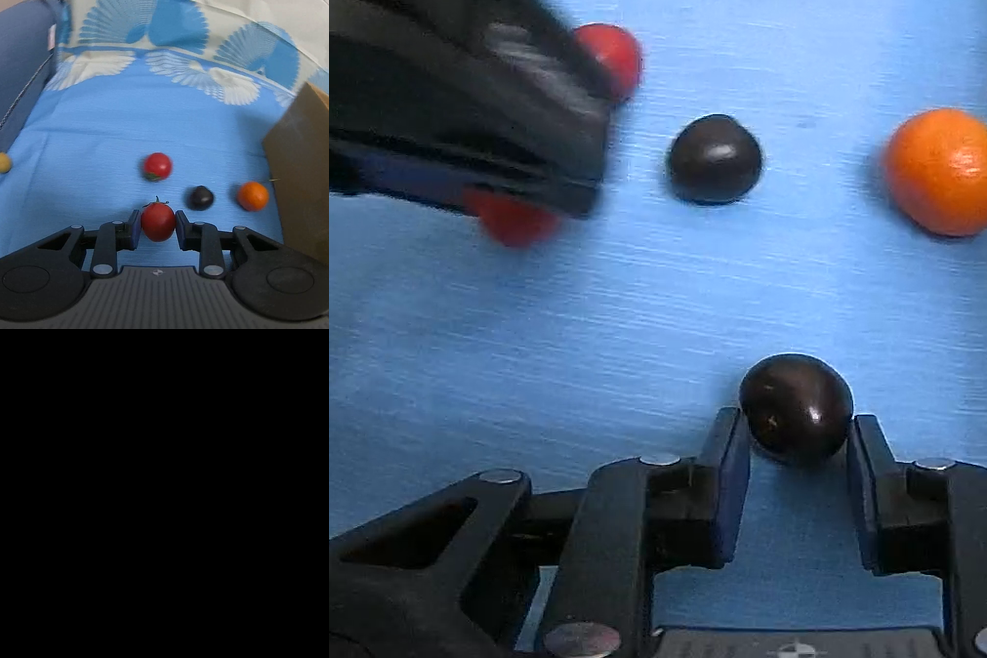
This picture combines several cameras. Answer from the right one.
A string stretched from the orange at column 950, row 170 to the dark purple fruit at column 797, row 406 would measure 9 centimeters.
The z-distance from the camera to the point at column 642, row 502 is 9 centimeters.
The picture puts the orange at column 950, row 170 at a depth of 19 centimeters.
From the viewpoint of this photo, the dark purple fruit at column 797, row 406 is 14 centimeters away.
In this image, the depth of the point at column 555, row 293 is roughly 21 centimeters.
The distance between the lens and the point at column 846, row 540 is 16 centimeters.
